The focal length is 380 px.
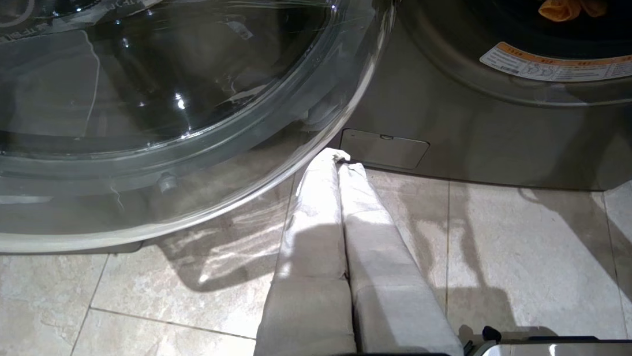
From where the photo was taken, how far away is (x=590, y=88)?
1.851 ft

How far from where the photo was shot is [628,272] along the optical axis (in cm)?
76.7

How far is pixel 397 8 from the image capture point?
47.3 cm

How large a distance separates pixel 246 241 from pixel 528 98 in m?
0.559

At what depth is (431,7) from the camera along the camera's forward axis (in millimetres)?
492

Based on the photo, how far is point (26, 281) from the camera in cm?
72.6

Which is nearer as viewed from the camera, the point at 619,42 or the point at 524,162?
the point at 619,42

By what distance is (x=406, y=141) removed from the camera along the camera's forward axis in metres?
0.717

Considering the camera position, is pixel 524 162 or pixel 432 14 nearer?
pixel 432 14

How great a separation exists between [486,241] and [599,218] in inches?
10.13

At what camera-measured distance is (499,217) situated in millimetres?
811

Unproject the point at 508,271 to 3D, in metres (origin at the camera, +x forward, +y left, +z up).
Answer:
(0.761, -0.383, -0.187)

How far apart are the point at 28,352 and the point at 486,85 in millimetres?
921

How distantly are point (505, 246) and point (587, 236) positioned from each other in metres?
0.177

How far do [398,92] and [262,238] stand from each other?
39.5 centimetres

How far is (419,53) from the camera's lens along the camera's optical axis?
1.713 ft

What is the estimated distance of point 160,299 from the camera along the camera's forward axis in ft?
2.360

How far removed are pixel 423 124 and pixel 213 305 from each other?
51.5cm

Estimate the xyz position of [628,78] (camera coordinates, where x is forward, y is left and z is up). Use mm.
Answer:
(552, -439, 140)

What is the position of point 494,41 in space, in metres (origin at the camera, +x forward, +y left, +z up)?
(0.531, -0.242, 0.185)
